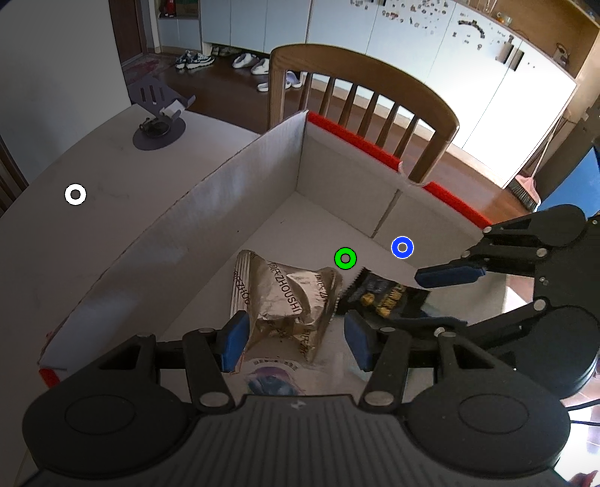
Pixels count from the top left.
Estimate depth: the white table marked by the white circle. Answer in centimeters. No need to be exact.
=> 28
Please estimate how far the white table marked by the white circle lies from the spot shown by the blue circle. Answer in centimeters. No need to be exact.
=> 40
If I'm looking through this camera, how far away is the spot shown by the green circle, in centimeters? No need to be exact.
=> 28
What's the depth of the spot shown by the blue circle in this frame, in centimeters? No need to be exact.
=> 27
